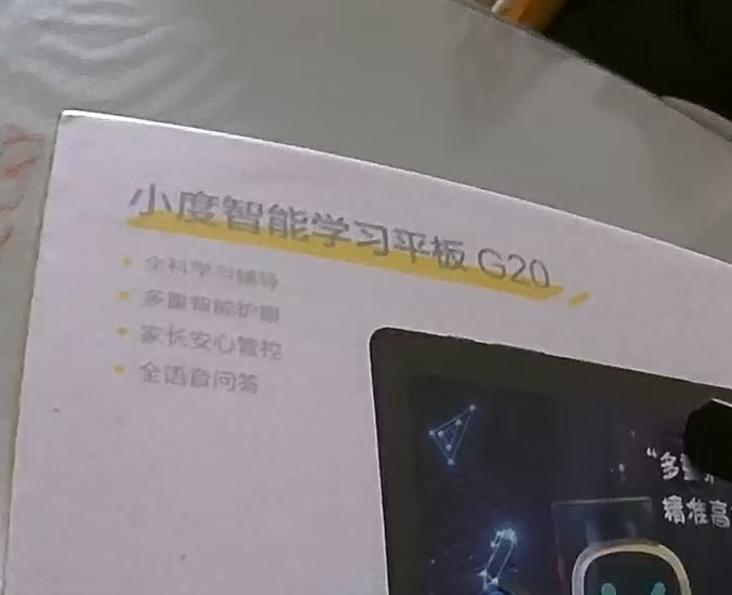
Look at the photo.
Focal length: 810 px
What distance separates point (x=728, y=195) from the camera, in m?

Maybe 0.650 m.

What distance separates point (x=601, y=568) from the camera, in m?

Maybe 0.164 m.

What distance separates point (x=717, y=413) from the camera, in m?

Maybe 0.185 m.

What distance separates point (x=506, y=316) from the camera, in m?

Maybe 0.188 m.

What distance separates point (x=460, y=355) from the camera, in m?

Maybe 0.177 m.

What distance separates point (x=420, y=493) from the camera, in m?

Maybe 0.156 m.

